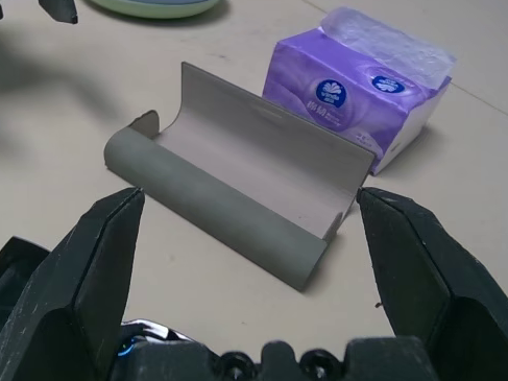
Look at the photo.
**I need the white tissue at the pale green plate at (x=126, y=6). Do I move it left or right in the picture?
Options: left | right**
left

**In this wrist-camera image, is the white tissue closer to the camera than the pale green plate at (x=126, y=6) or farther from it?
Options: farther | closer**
closer

